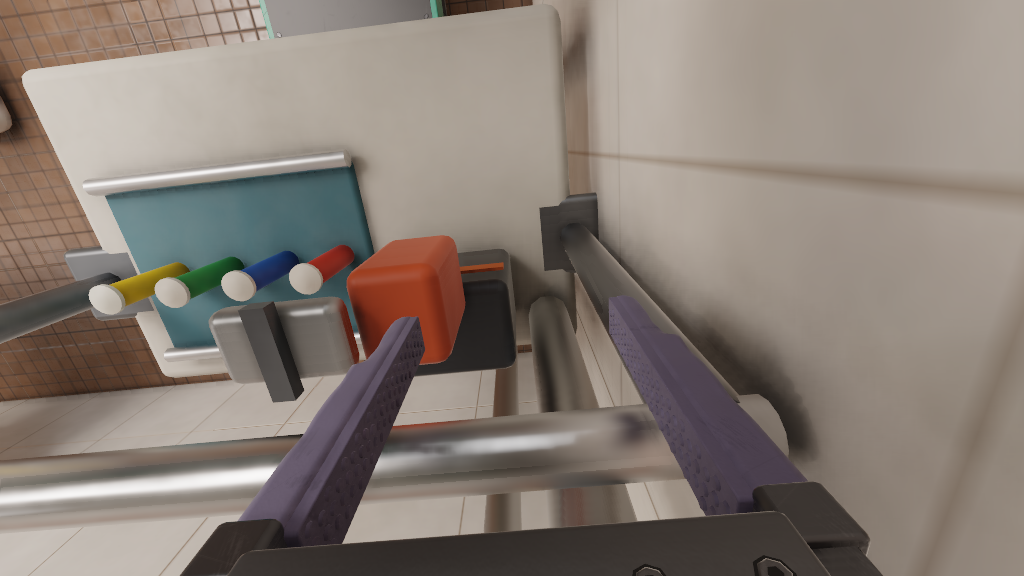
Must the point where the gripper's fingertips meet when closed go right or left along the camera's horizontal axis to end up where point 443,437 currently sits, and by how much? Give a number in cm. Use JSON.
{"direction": "left", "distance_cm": 2.7}

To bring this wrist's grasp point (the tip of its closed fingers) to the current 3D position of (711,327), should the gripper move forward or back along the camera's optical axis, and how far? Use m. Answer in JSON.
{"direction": "forward", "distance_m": 0.036}

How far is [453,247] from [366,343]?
0.102 metres

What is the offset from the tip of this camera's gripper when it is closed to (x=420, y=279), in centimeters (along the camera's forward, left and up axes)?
(7.1, 5.8, 2.1)

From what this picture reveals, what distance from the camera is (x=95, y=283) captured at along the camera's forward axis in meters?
0.469

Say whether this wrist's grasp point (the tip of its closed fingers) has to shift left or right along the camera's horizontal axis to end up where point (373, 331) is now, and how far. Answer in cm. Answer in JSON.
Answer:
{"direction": "left", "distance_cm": 9.1}

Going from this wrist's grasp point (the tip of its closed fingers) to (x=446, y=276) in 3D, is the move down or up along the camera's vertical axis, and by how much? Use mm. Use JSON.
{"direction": "up", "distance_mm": 24}

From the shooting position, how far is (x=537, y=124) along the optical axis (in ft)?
1.421

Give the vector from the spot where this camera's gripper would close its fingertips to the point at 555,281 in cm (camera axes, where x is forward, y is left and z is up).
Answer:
(33.0, -5.5, 2.4)

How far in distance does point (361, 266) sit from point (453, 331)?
0.076 m

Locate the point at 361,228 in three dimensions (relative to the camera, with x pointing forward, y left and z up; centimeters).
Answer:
(46.4, 18.1, 7.2)

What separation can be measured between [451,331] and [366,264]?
0.236 feet

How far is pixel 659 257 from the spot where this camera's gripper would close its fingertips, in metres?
0.150

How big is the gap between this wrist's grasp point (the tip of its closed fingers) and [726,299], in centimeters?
10.4

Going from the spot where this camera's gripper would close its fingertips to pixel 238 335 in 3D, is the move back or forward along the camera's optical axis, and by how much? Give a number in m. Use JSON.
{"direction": "forward", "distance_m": 0.058}

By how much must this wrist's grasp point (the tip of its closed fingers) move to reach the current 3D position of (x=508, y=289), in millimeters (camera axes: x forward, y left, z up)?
(198, 4, 14)

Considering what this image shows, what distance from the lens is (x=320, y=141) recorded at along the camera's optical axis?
440mm

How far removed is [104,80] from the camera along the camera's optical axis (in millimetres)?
419

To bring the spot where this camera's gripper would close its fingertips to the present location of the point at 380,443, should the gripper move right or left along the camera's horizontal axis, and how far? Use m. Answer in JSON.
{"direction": "left", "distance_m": 0.040}

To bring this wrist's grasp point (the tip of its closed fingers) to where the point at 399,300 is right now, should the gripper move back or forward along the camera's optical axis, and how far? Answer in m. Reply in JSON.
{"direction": "forward", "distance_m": 0.075}
